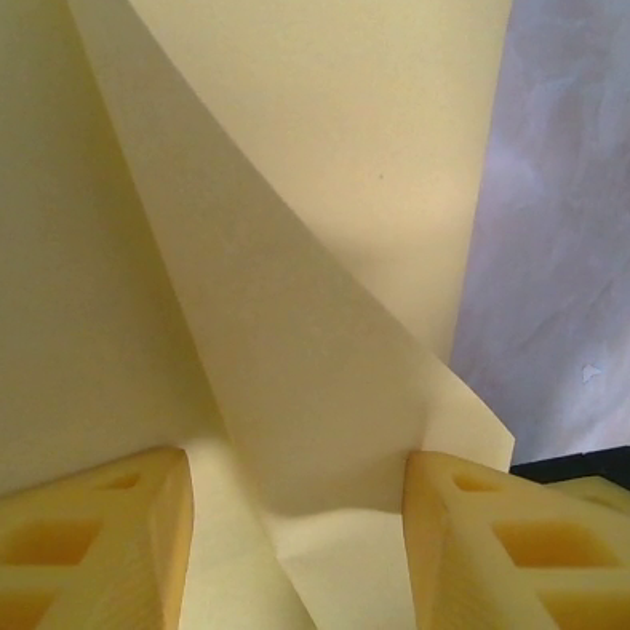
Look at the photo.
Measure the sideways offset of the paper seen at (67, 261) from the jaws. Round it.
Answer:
Maybe 3 centimeters to the left.
